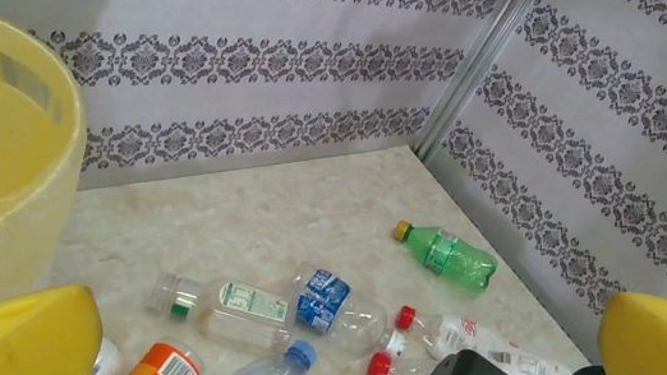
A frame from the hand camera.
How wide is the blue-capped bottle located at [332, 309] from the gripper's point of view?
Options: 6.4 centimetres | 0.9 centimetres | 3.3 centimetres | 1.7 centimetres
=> 6.4 centimetres
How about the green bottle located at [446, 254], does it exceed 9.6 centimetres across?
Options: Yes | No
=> No
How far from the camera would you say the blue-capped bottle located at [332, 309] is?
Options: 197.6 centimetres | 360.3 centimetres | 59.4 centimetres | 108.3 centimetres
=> 59.4 centimetres
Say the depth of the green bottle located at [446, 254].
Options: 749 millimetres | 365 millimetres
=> 749 millimetres
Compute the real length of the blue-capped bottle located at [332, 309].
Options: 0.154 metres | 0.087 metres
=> 0.154 metres
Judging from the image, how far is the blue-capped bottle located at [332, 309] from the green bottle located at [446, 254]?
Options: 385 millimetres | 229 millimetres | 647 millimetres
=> 229 millimetres
